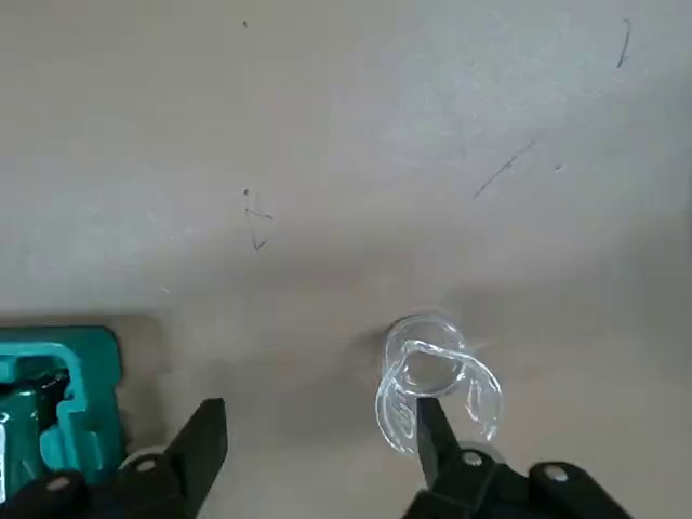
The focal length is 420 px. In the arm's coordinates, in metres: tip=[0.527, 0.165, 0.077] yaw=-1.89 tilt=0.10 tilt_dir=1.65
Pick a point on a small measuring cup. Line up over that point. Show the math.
Small measuring cup: at (434, 378)
Where the gripper would land: (344, 341)
Error right in the picture ≈ 0.049 m
Error up in the picture ≈ -0.021 m
Picture right, in the arm's axes = (cos(yaw), sin(yaw)) = (cos(-1.89), sin(-1.89)) = (-0.314, -0.949)
Picture up, in the arm's axes = (-sin(yaw), cos(yaw)) = (0.949, -0.314)
Move = error right · picture right + error up · picture up = 0.049 · (-0.314, -0.949) + (-0.021) · (0.949, -0.314) = (-0.035, -0.040) m
Target = tip + move = (0.527, 0.165) + (-0.035, -0.040) = (0.492, 0.125) m
Distance to move = √((-0.035)² + (-0.040)²) = 0.053 m
Lined up before moving (within 0.02 m)? 0.053 ≥ 0.02, so no
